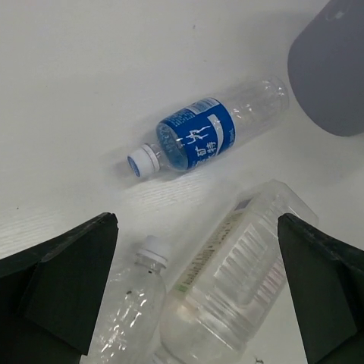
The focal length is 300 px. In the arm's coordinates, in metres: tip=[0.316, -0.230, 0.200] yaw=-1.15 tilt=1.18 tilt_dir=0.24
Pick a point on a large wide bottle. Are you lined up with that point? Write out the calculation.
Large wide bottle: pixel (245, 280)
Where the gripper would land if lowered straight down: (135, 242)
Offset right in the image ≈ 0.092 m
Offset up in the image ≈ -0.038 m
Image right, in the arm's axes = (cos(yaw), sin(yaw)) = (cos(-1.15), sin(-1.15)) = (0.408, -0.913)
Image up, in the arm's axes = (-sin(yaw), cos(yaw)) = (0.913, 0.408)
Move = offset right × image right + offset up × image up = 0.092 × (0.408, -0.913) + (-0.038) × (0.913, 0.408) = (0.003, -0.100) m
Goal = tip + move = (0.316, -0.230) + (0.003, -0.100) = (0.319, -0.330) m
Distance to move = √(0.003² + (-0.100)²) = 0.100 m
Lined up (within 0.02 m)? 0.100 ≥ 0.02, so no
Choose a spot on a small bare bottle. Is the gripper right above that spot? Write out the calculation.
Small bare bottle: pixel (128, 311)
Where the gripper would land if lowered straight down: (135, 242)
Offset right in the image ≈ -0.003 m
Offset up in the image ≈ -0.068 m
Image right, in the arm's axes = (cos(yaw), sin(yaw)) = (cos(-1.15), sin(-1.15)) = (0.408, -0.913)
Image up, in the arm's axes = (-sin(yaw), cos(yaw)) = (0.913, 0.408)
Move = offset right × image right + offset up × image up = -0.003 × (0.408, -0.913) + (-0.068) × (0.913, 0.408) = (-0.063, -0.025) m
Goal = tip + move = (0.316, -0.230) + (-0.063, -0.025) = (0.253, -0.255) m
Distance to move = √((-0.063)² + (-0.025)²) = 0.068 m
Lined up (within 0.02 m)? 0.068 ≥ 0.02, so no
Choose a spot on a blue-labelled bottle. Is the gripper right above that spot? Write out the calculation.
Blue-labelled bottle: pixel (199, 136)
Where the gripper would land if lowered straight down: (135, 242)
Offset right in the image ≈ 0.051 m
Offset up in the image ≈ 0.106 m
Image right, in the arm's axes = (cos(yaw), sin(yaw)) = (cos(-1.15), sin(-1.15)) = (0.408, -0.913)
Image up, in the arm's axes = (-sin(yaw), cos(yaw)) = (0.913, 0.408)
Move = offset right × image right + offset up × image up = 0.051 × (0.408, -0.913) + 0.106 × (0.913, 0.408) = (0.118, -0.003) m
Goal = tip + move = (0.316, -0.230) + (0.118, -0.003) = (0.434, -0.233) m
Distance to move = √(0.118² + (-0.003)²) = 0.118 m
Lined up (within 0.02 m)? 0.118 ≥ 0.02, so no
